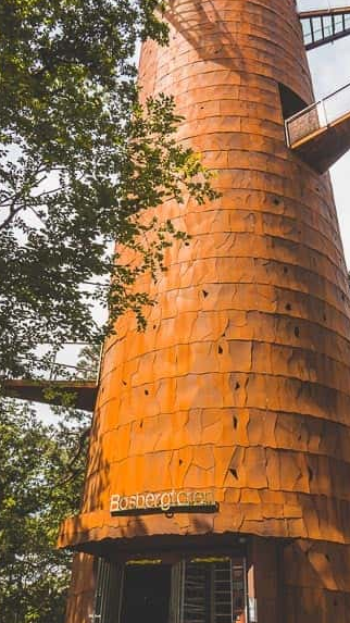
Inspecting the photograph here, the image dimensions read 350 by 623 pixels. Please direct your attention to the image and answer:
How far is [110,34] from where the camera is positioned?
44.5 feet

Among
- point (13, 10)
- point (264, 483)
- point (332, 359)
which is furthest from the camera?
point (332, 359)

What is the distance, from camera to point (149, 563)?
1594 cm

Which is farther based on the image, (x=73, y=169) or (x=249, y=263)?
(x=249, y=263)

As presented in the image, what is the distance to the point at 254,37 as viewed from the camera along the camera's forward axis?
20990 mm

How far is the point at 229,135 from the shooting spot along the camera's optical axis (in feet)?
60.2

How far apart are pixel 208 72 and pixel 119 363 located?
33.3 ft

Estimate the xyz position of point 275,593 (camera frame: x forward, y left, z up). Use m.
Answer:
(12.27, -1.98, -5.53)

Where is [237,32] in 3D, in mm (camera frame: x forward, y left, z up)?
(20948, -2151, 9610)

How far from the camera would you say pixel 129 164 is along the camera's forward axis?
44.8 ft

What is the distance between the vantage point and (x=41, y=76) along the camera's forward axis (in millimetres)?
12610

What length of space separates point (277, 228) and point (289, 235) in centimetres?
40

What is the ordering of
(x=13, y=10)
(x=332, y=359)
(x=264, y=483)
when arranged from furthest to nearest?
(x=332, y=359)
(x=264, y=483)
(x=13, y=10)

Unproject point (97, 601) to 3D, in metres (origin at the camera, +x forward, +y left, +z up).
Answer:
(13.36, 1.65, -6.18)

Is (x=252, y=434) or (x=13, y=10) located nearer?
(x=13, y=10)

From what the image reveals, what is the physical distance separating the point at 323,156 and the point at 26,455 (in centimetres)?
1643

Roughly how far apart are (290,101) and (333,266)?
6636mm

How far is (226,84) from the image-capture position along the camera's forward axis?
1952 cm

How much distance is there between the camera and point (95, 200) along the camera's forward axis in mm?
12344

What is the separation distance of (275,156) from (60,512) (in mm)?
16376

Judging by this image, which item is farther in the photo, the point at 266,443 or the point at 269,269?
the point at 269,269

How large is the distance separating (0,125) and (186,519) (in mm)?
8289

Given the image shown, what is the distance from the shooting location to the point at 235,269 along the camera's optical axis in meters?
16.0
